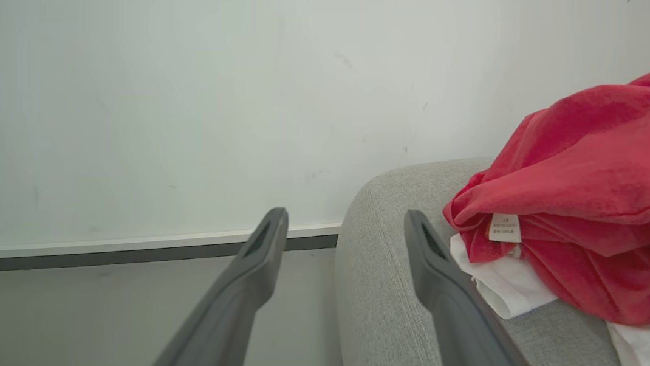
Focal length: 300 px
Operator: The dark-edged baseboard at [113, 254]: more than 100 cm from the lens or not? (yes/no)
Robot: no
Operator: The pale wall at [144, 78]: more than 20 cm from the lens or not? (yes/no)
Robot: yes
Operator: The surface at [483, 335]: more than 4 cm from the lens or not? (yes/no)
Robot: yes
Operator: The surface at [361, 337]: more than 60 cm from the lens or not? (yes/no)
Robot: no
